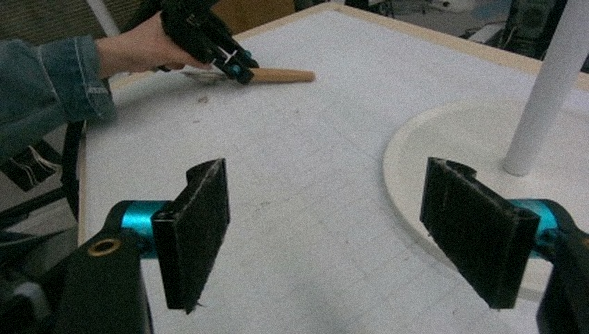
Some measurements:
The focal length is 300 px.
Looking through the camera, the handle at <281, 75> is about 42.6 cm away.
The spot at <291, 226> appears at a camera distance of 25.5 cm.
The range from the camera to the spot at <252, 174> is 31.1 cm.
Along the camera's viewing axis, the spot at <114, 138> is 41.2 cm out.
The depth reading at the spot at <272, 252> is 24.0 cm.
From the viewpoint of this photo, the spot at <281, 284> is 22.0 cm away.
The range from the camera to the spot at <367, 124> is 33.6 cm.
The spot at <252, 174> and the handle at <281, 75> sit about 18.0 cm from each other.
